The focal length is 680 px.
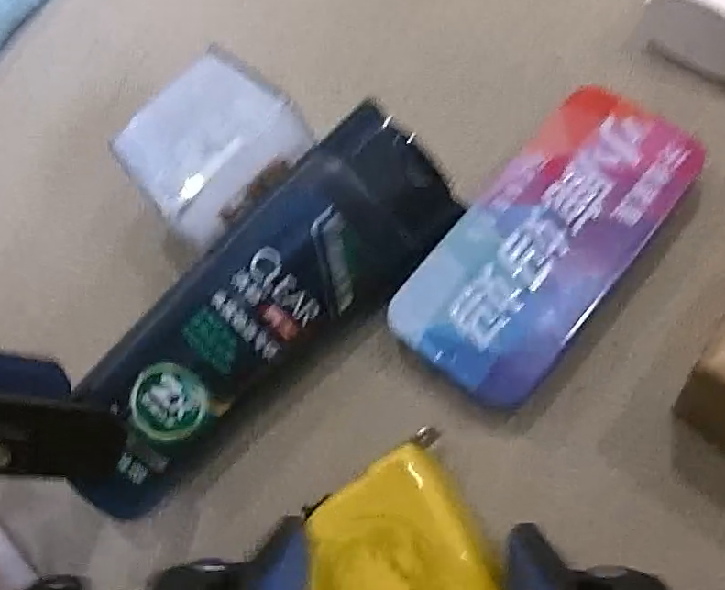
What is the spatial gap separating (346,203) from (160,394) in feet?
0.226

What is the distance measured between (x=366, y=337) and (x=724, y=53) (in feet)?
0.506

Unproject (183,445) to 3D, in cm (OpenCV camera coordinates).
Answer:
(-4.9, 3.9, 17.6)

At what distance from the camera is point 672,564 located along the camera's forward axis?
148 millimetres

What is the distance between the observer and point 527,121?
0.217 m

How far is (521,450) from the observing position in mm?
173

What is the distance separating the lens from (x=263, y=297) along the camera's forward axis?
6.91 inches

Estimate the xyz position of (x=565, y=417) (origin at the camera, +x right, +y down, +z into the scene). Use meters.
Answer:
(0.054, 0.032, 0.173)

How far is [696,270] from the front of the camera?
0.179 metres

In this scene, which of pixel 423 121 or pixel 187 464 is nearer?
pixel 187 464

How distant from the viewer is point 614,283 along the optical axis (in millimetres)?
169

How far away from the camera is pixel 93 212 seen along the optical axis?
0.265m

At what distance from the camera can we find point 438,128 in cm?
22.6

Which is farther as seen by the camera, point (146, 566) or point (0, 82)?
point (0, 82)

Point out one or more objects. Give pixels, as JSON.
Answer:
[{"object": "dark CLEAR shampoo bottle", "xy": [259, 298]}]

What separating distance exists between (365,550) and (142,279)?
144mm

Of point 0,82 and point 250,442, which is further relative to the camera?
point 0,82

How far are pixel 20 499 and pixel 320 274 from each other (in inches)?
5.62
